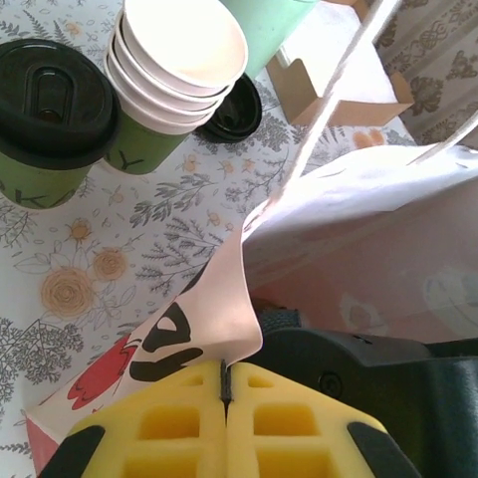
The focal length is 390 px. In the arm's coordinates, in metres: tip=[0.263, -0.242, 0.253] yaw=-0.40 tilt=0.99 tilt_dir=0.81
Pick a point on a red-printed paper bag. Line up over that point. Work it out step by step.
Red-printed paper bag: at (195, 319)
Going straight down, the gripper lands at: (72, 409)
Gap right in the picture: about -0.002 m
Gap up in the picture: about 0.019 m
Picture right, in the arm's axes = (cos(yaw), sin(yaw)) = (cos(-0.40), sin(-0.40)) = (0.921, -0.389)
Picture up, in the arm's axes = (-sin(yaw), cos(yaw)) = (0.389, 0.921)
Move = gap right * picture right + gap up * picture up = -0.002 * (0.921, -0.389) + 0.019 * (0.389, 0.921) = (0.006, 0.018) m
Target = tip + move = (0.263, -0.242) + (0.006, 0.018) = (0.269, -0.224) m
Length of the move = sqrt(0.006^2 + 0.018^2) = 0.019 m
Lined up before the move (within 0.02 m)? 0.019 < 0.02, so yes
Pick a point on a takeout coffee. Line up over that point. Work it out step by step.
Takeout coffee: at (41, 115)
Going straight down, the gripper lands at: (72, 409)
Gap right in the picture: about -0.058 m
Gap up in the picture: about 0.153 m
Picture right, in the arm's axes = (cos(yaw), sin(yaw)) = (cos(-0.40), sin(-0.40)) = (0.921, -0.389)
Picture up, in the arm's axes = (-sin(yaw), cos(yaw)) = (0.389, 0.921)
Move = gap right * picture right + gap up * picture up = -0.058 * (0.921, -0.389) + 0.153 * (0.389, 0.921) = (0.006, 0.163) m
Target = tip + move = (0.263, -0.242) + (0.006, 0.163) = (0.269, -0.079) m
Length of the move = sqrt(0.006^2 + 0.163^2) = 0.163 m
Lined up before the move (within 0.02 m)? 0.163 >= 0.02, so no
